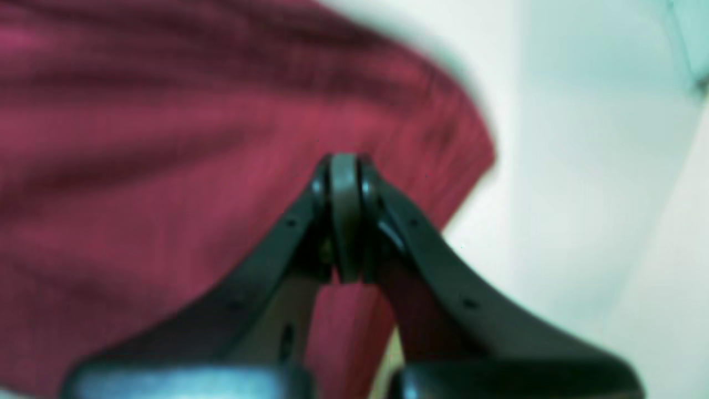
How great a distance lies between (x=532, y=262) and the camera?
0.584ft

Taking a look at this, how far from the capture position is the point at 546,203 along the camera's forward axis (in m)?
0.191

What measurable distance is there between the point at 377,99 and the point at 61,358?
0.199 m

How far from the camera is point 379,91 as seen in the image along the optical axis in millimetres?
188

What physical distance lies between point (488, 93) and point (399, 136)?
3.00 inches

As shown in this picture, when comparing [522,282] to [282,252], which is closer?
[282,252]

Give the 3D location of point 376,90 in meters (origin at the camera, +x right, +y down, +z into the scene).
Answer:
(0.013, -0.068, 0.188)

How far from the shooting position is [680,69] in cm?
25.4

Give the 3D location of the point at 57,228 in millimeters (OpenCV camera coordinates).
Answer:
(-139, 13, 139)

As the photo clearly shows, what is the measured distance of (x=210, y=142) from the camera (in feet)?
0.529

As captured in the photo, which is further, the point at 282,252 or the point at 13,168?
the point at 13,168

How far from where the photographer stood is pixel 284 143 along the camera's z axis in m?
0.168

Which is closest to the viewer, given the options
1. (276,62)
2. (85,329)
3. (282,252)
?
(282,252)

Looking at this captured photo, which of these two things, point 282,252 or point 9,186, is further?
point 9,186

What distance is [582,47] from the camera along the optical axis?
0.778 ft

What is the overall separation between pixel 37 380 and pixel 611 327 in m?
0.289

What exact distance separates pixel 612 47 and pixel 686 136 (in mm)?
89

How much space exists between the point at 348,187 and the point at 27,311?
154 mm

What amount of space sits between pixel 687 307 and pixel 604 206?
0.082 meters

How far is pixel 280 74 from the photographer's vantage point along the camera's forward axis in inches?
7.04

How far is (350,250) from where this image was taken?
0.095 m

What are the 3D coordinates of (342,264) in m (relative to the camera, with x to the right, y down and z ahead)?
(-0.004, 0.020, 0.096)

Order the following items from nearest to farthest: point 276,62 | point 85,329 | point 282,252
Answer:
point 282,252 → point 85,329 → point 276,62
